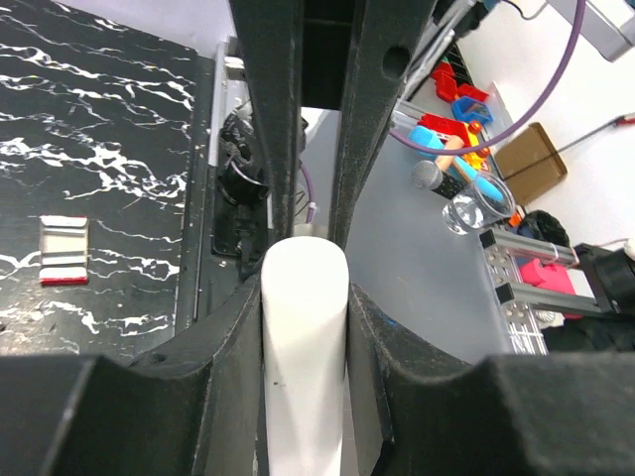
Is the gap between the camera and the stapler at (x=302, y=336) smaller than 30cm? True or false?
true
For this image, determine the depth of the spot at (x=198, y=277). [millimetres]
437
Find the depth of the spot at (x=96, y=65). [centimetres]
50
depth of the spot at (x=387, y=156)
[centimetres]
70
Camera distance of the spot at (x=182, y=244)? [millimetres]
444
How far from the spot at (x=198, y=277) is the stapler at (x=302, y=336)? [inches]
13
